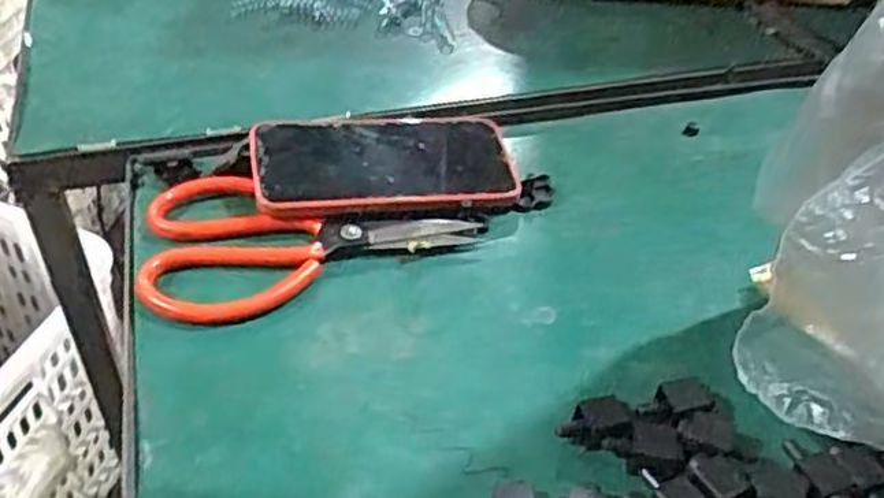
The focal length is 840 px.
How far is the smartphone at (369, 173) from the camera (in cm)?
51.9
